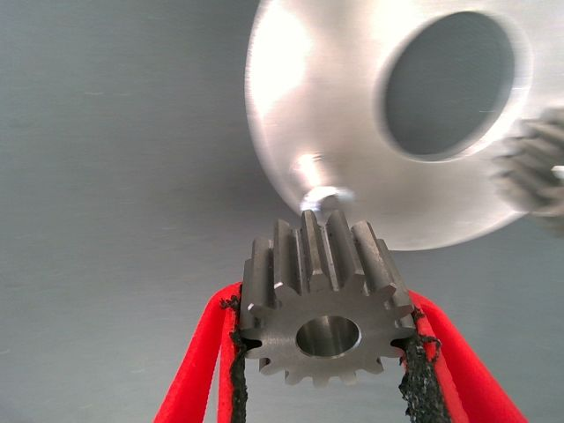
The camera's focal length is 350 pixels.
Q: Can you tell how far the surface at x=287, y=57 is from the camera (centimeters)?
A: 11.5 centimeters
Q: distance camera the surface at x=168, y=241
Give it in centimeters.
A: 15.6 centimeters
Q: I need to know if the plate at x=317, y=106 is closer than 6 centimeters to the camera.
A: no
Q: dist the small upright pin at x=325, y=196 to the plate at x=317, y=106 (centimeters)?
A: 3.5 centimeters
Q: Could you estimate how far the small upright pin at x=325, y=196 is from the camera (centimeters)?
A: 13.8 centimeters
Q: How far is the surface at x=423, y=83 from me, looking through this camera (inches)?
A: 5.1 inches
